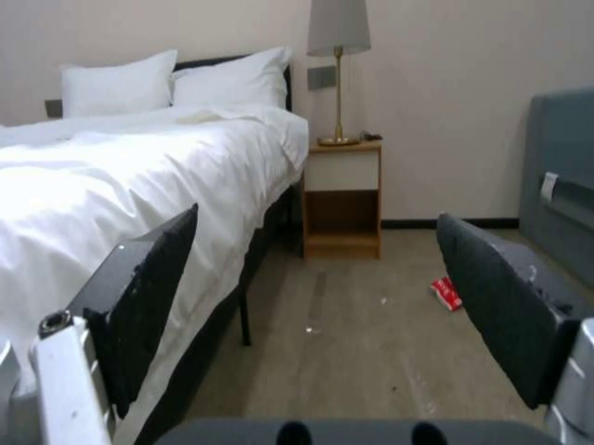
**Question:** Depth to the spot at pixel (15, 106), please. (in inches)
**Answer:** Depth: 88.3 in.

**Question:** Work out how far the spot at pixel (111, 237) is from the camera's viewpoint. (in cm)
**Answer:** Roughly 34.9 cm.

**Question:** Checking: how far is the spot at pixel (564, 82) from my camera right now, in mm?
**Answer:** The spot at pixel (564, 82) sits about 1607 mm away.

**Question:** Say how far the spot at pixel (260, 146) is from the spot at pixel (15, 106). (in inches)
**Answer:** 93.7 in or so.

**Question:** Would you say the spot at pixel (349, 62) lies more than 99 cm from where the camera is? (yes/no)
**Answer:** yes

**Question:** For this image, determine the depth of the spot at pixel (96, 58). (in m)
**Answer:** The spot at pixel (96, 58) sits about 2.053 m away.

